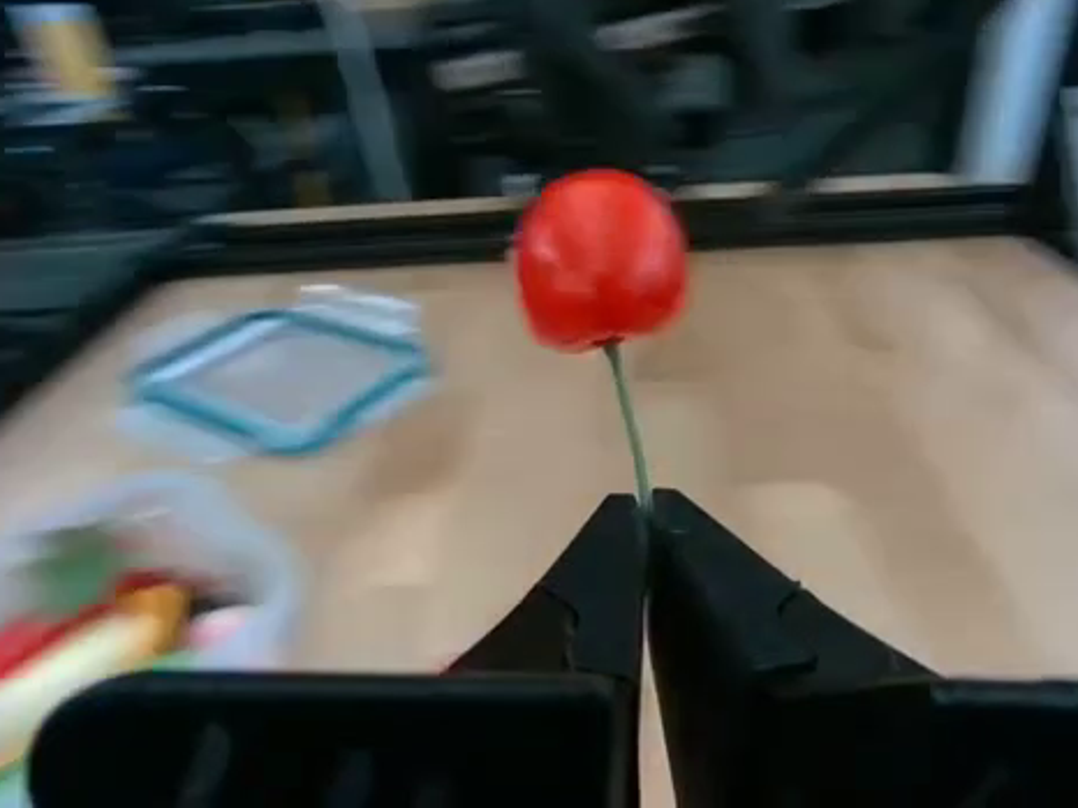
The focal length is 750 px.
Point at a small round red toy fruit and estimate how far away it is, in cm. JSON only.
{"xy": [597, 241], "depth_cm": 9.3}
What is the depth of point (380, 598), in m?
0.310
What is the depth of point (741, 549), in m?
0.084
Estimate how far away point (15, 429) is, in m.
0.439
